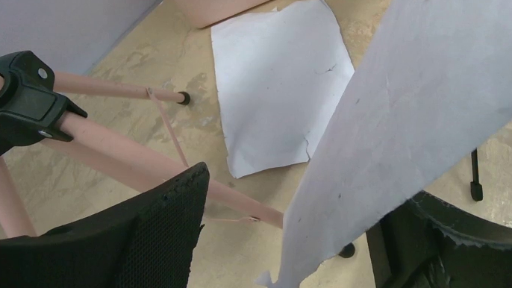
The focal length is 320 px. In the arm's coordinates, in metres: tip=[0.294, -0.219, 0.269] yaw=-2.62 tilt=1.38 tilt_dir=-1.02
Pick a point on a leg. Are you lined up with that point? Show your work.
Leg: pixel (0, 190)
Where the gripper would land, going straight down: (322, 251)
Offset right in the image ≈ -0.165 m
Offset up in the image ≈ -0.001 m
Image right, in the arm's axes = (cos(yaw), sin(yaw)) = (cos(-2.62), sin(-2.62)) = (-0.867, -0.498)
Image up, in the arm's axes = (-sin(yaw), cos(yaw)) = (0.498, -0.867)
Move = offset right · image right + offset up · image up = -0.165 · (-0.867, -0.498) + (-0.001) · (0.498, -0.867) = (0.143, 0.083) m
Target = tip + move = (0.294, -0.219) + (0.143, 0.083) = (0.437, -0.136) m
Length of the move = √(0.143² + 0.083²) = 0.165 m
Lined up (within 0.02 m)? 0.165 ≥ 0.02, so no
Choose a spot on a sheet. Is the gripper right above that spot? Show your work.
Sheet: pixel (283, 66)
Where the gripper would land, going straight down: (322, 251)
Offset right in the image ≈ -0.054 m
Offset up in the image ≈ 0.264 m
Image right, in the arm's axes = (cos(yaw), sin(yaw)) = (cos(-2.62), sin(-2.62)) = (-0.867, -0.498)
Image up, in the arm's axes = (-sin(yaw), cos(yaw)) = (0.498, -0.867)
Move = offset right · image right + offset up · image up = -0.054 · (-0.867, -0.498) + 0.264 · (0.498, -0.867) = (0.178, -0.202) m
Target = tip + move = (0.294, -0.219) + (0.178, -0.202) = (0.472, -0.421) m
Length of the move = √(0.178² + (-0.202)²) = 0.269 m
Lined up (within 0.02 m)? 0.269 ≥ 0.02, so no
